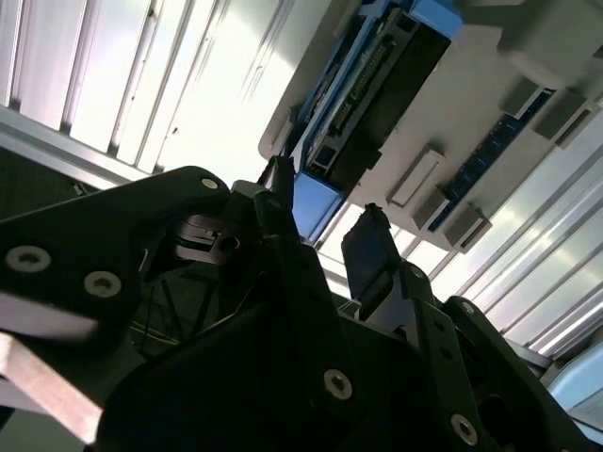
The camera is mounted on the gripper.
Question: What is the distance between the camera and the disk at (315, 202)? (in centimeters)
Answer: approx. 15.7 centimeters

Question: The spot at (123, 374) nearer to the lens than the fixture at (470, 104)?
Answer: yes

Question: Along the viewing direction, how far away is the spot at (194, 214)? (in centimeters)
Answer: approx. 9.7 centimeters

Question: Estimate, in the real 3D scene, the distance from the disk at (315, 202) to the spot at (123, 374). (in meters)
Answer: approx. 0.108 meters

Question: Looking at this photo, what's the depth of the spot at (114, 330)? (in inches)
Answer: approx. 2.4 inches

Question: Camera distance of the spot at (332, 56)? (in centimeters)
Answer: approx. 25.5 centimeters

